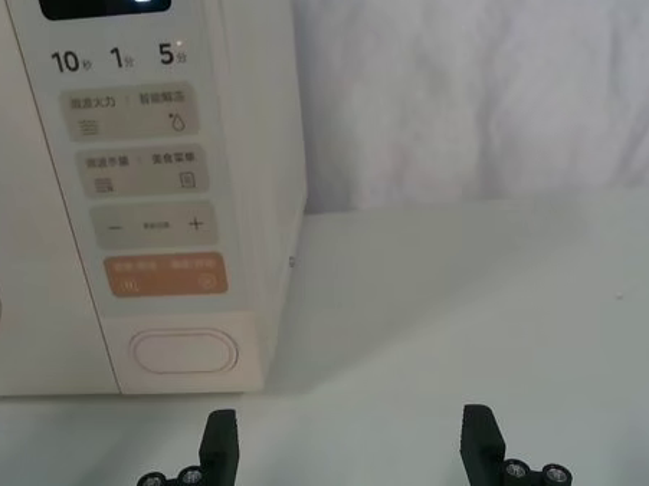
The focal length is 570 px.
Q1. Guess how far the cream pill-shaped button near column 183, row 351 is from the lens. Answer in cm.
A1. 29.2

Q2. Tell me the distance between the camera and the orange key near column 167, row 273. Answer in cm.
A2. 27.1

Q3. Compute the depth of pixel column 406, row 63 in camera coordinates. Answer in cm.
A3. 56.3

